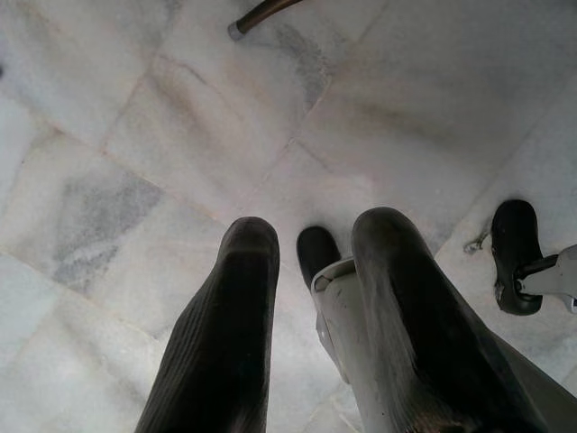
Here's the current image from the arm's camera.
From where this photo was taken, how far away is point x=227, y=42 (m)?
0.634 metres
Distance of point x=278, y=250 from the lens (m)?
0.094 metres
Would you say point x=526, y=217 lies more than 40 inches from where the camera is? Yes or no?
no
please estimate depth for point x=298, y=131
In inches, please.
25.1 inches
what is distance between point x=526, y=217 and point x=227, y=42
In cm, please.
58.2 centimetres
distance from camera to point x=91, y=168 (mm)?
648 millimetres
